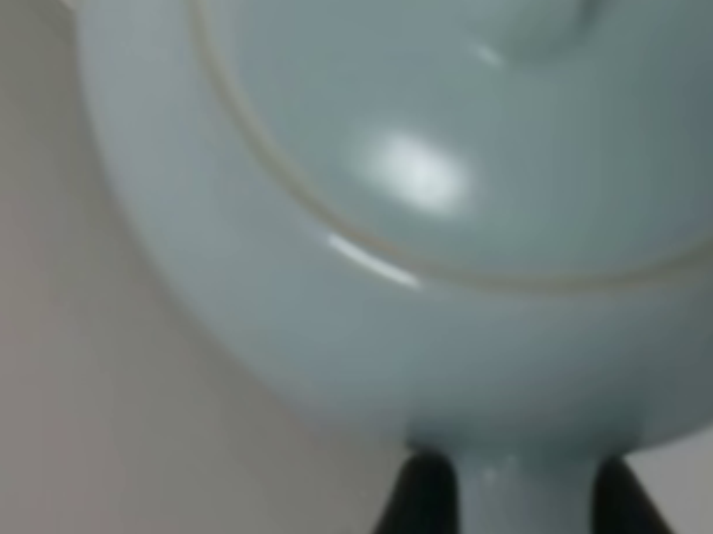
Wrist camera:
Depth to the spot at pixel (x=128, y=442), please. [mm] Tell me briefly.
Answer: From the lens, the spot at pixel (x=128, y=442) is about 379 millimeters away.
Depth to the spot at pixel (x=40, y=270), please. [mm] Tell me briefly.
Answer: From the lens, the spot at pixel (x=40, y=270) is about 401 millimeters away.
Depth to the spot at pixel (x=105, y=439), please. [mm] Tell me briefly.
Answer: From the lens, the spot at pixel (x=105, y=439) is about 378 millimeters away.
